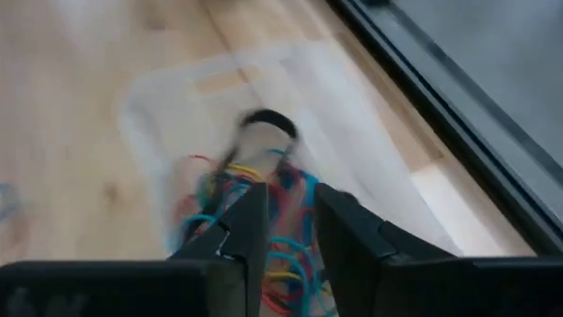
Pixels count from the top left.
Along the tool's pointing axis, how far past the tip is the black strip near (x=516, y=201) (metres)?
0.106
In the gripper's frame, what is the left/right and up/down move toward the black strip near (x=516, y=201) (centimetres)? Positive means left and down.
(-18.1, 6.5)
